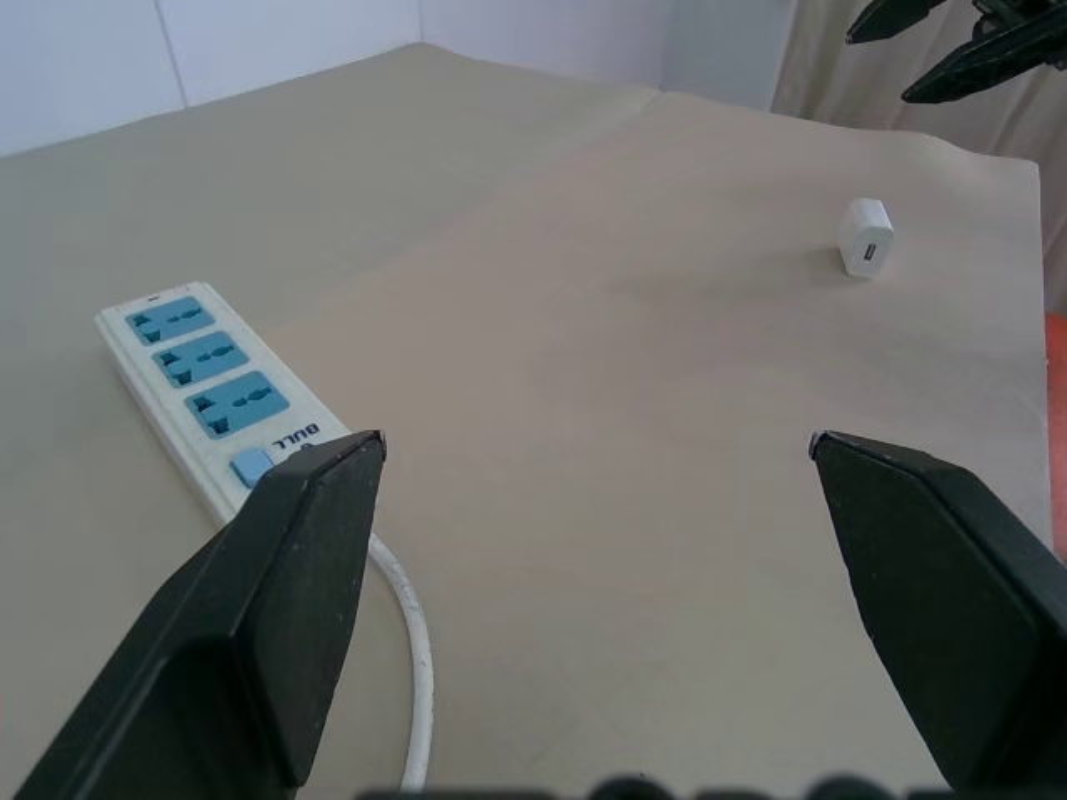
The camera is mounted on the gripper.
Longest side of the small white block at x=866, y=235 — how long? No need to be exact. 2 in
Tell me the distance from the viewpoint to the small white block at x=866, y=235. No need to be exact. 17 in
